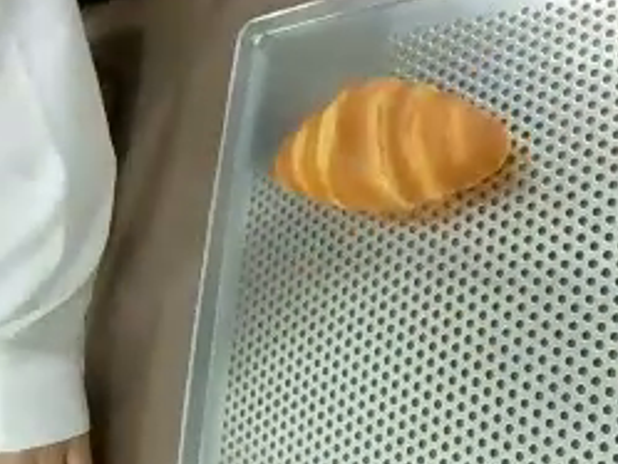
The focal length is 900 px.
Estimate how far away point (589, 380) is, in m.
0.39
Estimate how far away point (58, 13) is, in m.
0.44
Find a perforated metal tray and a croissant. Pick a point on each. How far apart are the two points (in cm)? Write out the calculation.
Perforated metal tray: at (428, 462), depth ~ 44.0 cm
Croissant: at (395, 147), depth ~ 42.3 cm
Offset in the image plane ~ 15.3 cm
Depth offset = 44.0 - 42.3 = 1.7 cm
Distance = sqrt(offset in the image plane**2 + depth offset**2) = sqrt(15.3**2 + 1.7**2) = 15.4 cm
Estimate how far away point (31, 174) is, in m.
0.47
